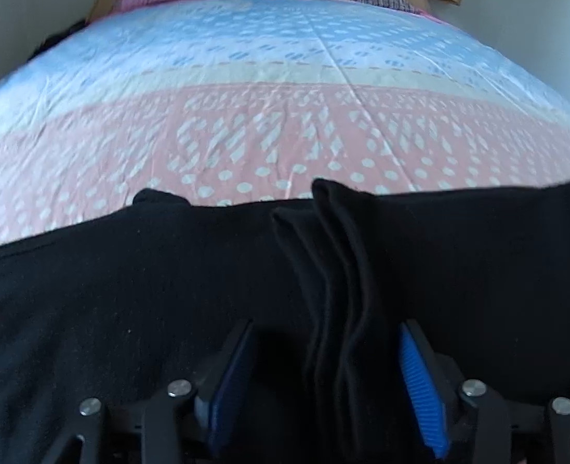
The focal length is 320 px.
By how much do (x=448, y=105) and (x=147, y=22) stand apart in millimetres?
783

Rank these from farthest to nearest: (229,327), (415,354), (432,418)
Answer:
(229,327) → (415,354) → (432,418)

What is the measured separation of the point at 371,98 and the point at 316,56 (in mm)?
143

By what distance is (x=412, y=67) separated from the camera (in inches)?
15.75

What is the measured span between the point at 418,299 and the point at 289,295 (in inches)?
2.05

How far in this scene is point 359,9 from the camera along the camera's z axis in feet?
2.869

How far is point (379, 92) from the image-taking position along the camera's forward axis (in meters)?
0.315

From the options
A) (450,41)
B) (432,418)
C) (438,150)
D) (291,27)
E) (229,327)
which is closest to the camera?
(432,418)

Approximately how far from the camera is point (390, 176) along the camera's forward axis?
0.678 ft

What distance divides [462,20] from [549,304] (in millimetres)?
2122

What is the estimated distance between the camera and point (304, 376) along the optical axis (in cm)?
10.4

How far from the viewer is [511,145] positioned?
254mm

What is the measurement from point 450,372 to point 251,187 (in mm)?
154

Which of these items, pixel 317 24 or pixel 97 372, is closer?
pixel 97 372

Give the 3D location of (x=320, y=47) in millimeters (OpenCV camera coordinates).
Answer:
(48, -289, 435)

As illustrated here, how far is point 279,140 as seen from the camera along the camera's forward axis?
23.4 centimetres

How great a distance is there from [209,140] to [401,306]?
7.27 inches

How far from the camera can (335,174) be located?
20.7 cm

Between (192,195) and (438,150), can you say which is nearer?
(192,195)

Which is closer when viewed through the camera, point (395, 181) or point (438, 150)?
point (395, 181)

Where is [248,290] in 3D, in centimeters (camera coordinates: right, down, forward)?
(-1.5, 2.3, 12.5)

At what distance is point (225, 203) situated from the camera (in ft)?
0.611

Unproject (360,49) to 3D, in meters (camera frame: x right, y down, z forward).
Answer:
(0.114, -0.298, 0.446)
